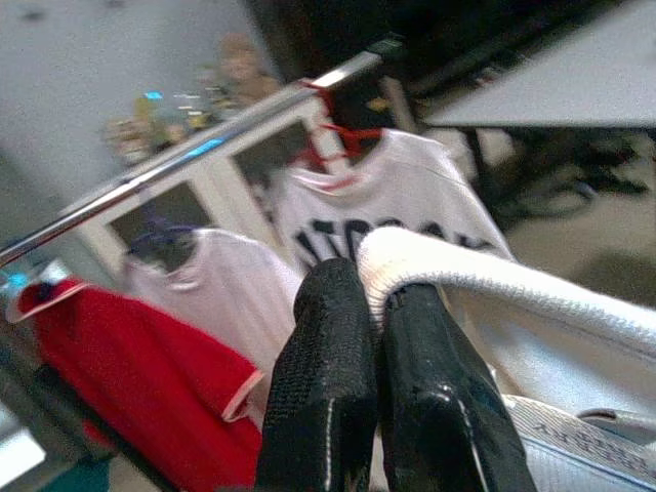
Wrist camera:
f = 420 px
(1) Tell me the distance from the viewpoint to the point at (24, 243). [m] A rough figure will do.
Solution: The depth is 0.56 m.
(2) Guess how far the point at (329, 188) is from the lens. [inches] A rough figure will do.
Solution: The depth is 28 in.
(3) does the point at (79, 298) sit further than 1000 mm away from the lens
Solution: No.
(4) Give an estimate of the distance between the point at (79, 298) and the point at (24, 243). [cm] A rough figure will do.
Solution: About 11 cm.
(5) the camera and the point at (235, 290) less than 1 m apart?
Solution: Yes.
